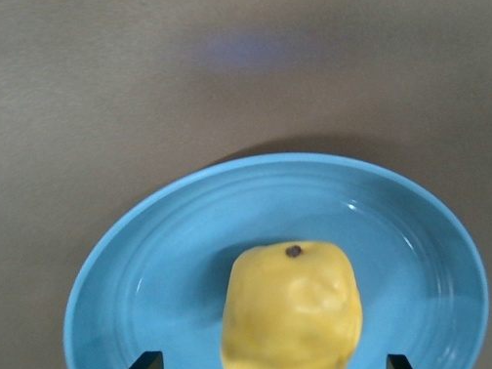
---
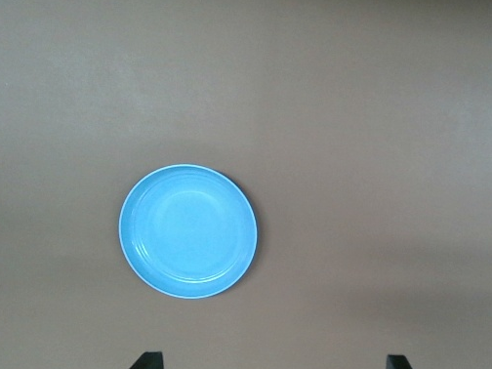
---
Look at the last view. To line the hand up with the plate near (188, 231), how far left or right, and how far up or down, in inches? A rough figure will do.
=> 6 left; 0 up
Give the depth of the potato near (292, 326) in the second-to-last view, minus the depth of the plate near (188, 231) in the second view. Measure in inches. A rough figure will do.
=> -17
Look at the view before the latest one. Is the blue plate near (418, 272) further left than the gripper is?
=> No.
